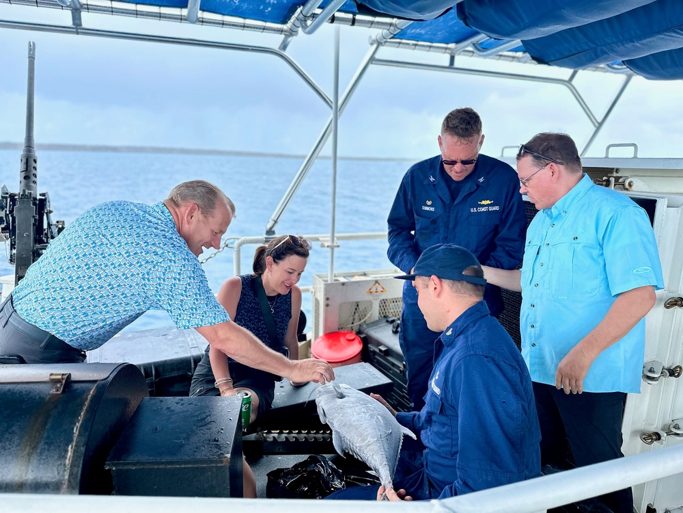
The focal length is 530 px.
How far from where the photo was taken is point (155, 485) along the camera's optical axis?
1.21m

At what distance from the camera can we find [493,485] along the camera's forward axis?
1.33 m

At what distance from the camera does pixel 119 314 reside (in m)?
1.81

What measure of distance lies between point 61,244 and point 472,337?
1.35 metres

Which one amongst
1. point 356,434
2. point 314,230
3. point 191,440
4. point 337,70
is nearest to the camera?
point 191,440

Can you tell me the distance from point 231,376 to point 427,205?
4.39 ft

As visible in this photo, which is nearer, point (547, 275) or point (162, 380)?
point (547, 275)

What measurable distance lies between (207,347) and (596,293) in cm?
191

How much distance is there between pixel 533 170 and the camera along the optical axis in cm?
205

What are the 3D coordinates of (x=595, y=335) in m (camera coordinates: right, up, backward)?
(0.89, -0.28, -1.85)

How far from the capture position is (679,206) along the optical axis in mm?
1972

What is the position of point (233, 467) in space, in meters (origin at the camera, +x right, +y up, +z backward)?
(-0.27, -0.52, -1.31)

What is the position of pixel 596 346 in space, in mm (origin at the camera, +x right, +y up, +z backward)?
(891, -314, -1846)

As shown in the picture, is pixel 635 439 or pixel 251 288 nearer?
pixel 635 439

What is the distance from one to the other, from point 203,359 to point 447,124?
171 cm

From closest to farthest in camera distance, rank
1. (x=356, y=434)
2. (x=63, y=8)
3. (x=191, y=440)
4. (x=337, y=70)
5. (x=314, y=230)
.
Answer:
(x=191, y=440), (x=356, y=434), (x=63, y=8), (x=337, y=70), (x=314, y=230)

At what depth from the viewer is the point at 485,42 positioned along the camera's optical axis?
3590 mm

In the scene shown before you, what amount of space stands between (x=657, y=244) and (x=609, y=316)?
42 cm

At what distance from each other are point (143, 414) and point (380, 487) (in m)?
0.74

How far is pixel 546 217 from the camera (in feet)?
7.02

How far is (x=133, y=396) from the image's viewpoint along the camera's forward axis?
1.45 m

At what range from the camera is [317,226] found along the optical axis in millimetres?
20297
